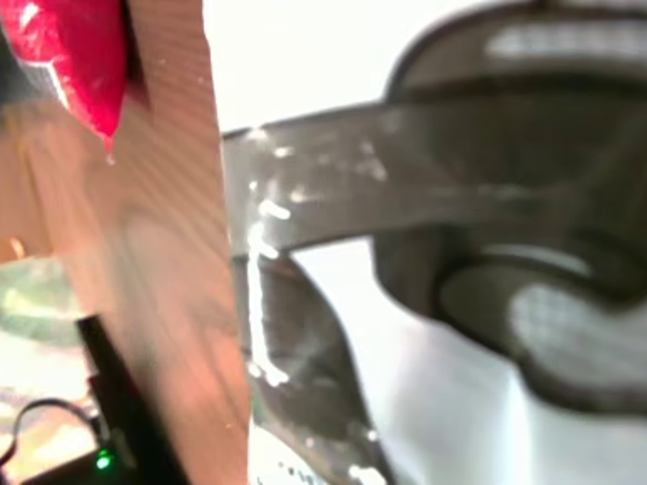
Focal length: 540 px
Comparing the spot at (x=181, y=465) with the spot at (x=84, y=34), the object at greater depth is the spot at (x=181, y=465).
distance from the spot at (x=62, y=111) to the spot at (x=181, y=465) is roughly 24 centimetres
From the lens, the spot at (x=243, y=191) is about 13 centimetres away.
